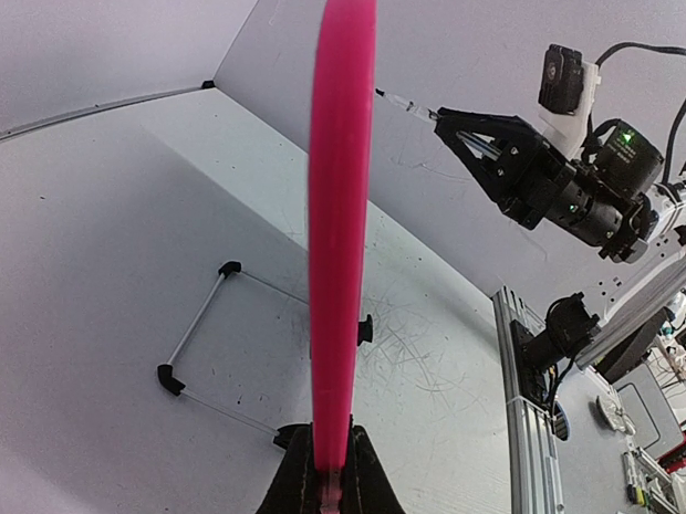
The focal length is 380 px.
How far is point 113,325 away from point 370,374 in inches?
10.00

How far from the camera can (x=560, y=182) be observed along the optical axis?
251 mm

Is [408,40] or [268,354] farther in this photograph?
[408,40]

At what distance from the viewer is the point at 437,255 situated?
0.707 metres

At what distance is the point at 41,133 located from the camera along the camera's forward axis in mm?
320

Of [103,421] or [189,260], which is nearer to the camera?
[103,421]

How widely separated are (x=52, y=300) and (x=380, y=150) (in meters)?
0.578

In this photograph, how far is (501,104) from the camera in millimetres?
581

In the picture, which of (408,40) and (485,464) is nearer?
(485,464)

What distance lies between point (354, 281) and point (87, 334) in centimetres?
27.1

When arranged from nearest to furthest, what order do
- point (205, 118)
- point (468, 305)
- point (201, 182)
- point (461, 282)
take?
point (201, 182), point (205, 118), point (468, 305), point (461, 282)

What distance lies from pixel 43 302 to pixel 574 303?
0.677 meters

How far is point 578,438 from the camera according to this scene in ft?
1.734

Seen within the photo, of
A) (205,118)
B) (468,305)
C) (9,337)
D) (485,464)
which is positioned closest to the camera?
(9,337)

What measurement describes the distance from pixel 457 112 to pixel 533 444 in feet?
1.470

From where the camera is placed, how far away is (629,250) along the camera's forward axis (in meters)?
0.302

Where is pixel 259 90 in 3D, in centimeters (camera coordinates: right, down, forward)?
(-16.5, -33.1, 68.5)

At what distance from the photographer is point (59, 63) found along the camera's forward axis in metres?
0.318

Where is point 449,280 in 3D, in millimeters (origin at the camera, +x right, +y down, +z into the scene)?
(192, 42, 661)

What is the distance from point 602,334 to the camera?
0.631 meters

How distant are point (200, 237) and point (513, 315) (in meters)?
0.586

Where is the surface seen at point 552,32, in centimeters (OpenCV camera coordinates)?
(36.1, -37.9, 49.6)

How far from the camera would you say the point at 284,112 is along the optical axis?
0.691 m
